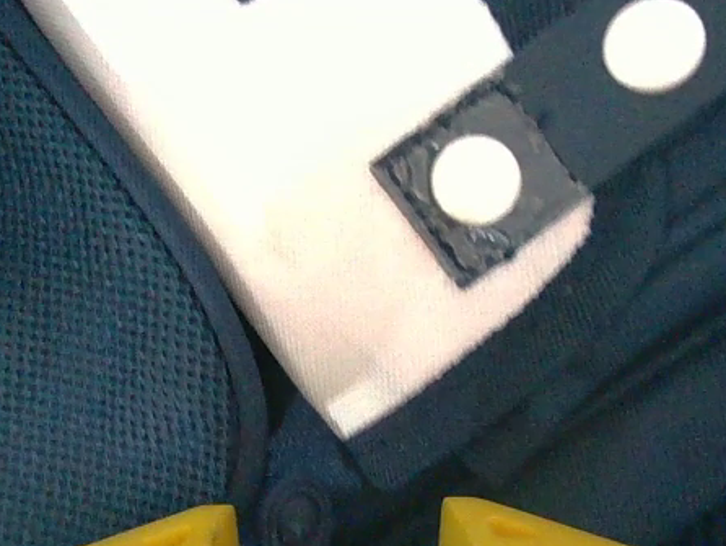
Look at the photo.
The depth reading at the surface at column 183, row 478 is 10.3 centimetres.
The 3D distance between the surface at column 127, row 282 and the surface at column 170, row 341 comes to 1.3 centimetres.
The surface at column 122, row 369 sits 10.6 centimetres from the camera.
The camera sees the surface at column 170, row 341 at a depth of 10.7 centimetres.
